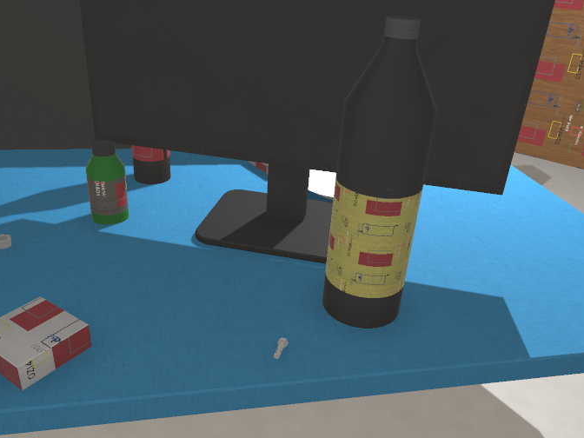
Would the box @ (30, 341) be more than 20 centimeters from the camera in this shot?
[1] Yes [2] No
1
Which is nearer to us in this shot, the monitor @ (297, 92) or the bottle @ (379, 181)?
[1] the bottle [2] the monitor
1
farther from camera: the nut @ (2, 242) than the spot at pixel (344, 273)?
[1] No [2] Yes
2
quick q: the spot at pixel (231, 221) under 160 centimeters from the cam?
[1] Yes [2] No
1
